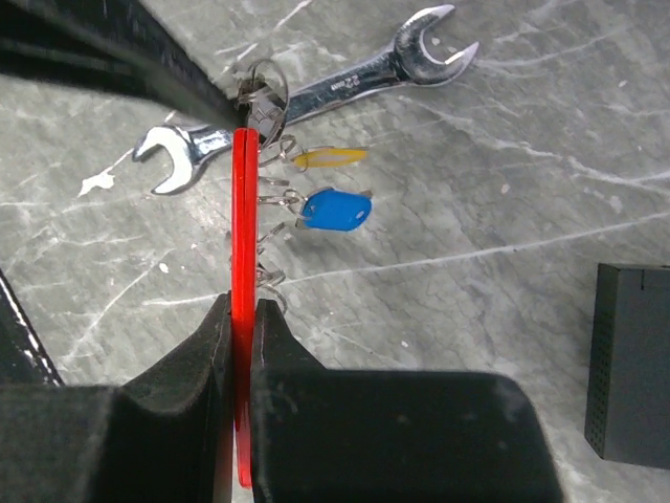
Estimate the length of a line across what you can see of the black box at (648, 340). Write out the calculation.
Actual span ≈ 10.0 cm
Edge pixels: (643, 465), (652, 266)
Span in the image = √((652 - 643)² + (465 - 266)²) = 199 px
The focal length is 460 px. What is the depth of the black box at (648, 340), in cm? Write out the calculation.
Depth = focal length × actual span / span in the image = 460 × 10.0 / 199 = 23.1 cm
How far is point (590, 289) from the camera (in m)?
0.247
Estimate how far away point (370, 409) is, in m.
0.033
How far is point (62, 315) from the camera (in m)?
0.360
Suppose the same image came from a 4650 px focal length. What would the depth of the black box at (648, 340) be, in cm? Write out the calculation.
Depth = focal length × actual span / span in the image = 4650 × 10.0 / 199 = 233.7 cm
